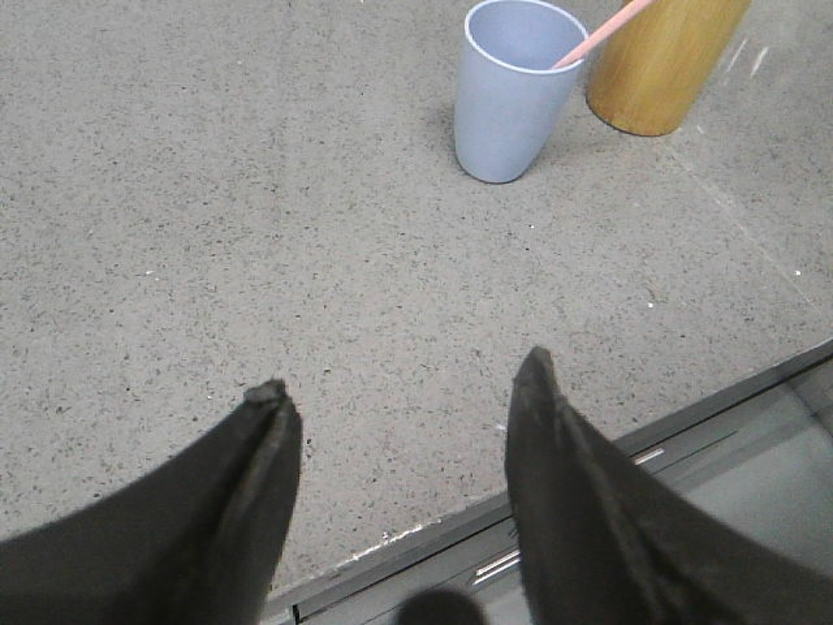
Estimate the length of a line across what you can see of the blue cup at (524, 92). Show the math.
Physical span ≈ 6.9 cm
Edge pixels: (458, 83), (566, 98)
Span in pixels = √((566 - 458)² + (98 - 83)²) = 109 px
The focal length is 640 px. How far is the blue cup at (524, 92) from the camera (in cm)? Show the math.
Distance from the camera = focal length · physical span / span in pixels = 640 · 6.9 / 109 = 40.5 cm
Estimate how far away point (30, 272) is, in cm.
37.8
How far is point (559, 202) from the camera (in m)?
0.457
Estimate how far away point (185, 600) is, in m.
0.071
